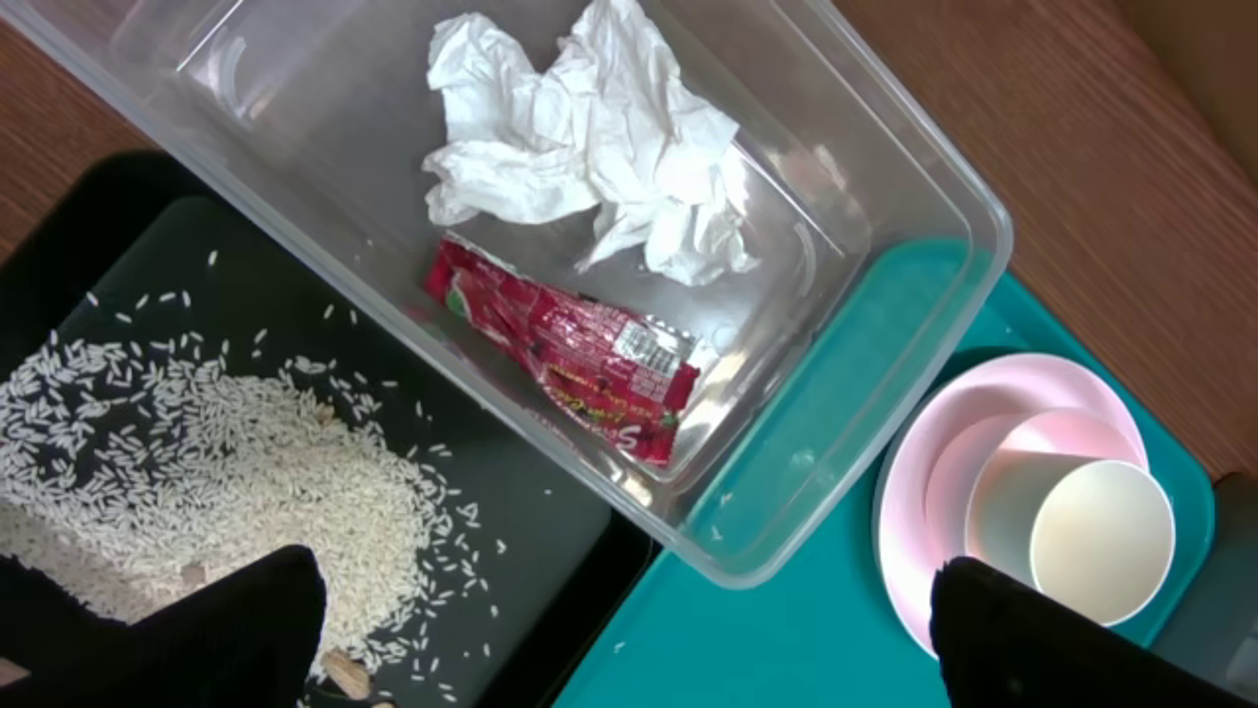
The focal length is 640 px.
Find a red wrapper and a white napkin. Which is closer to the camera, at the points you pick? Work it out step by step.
Red wrapper: pixel (604, 360), depth: about 30.6 cm
White napkin: pixel (578, 136), depth: about 26.2 cm
Comparison: 26.2 < 30.6
Answer: white napkin
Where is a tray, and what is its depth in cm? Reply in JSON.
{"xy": [797, 642], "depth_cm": 35.5}
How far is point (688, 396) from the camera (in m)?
0.307
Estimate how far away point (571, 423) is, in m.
0.287
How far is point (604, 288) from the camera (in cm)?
31.0
